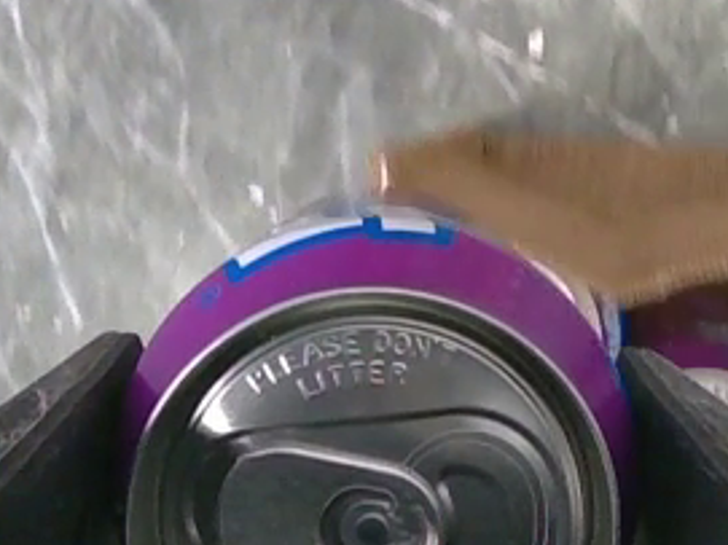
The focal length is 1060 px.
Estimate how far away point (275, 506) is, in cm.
11.2
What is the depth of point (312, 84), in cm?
42.7
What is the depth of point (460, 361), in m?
0.11
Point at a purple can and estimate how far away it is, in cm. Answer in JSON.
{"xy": [380, 425], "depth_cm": 11.2}
